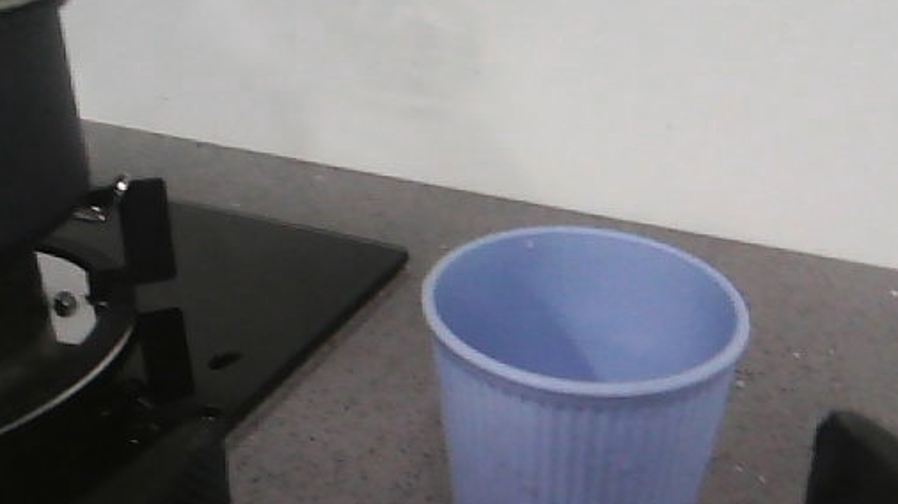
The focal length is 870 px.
Q: hmm, the pot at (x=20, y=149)... left of my hand or right?
A: left
Q: How far forward must the end effector still travel before its fingertips come level with the pot? Use cm.
A: 20.0
Q: Check: the light blue ribbed cup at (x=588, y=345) lies to the left of the end effector? Return a boolean.
A: false
Q: After going 5.6 centimetres forward, am I still short of the light blue ribbed cup? Return a boolean.
A: true
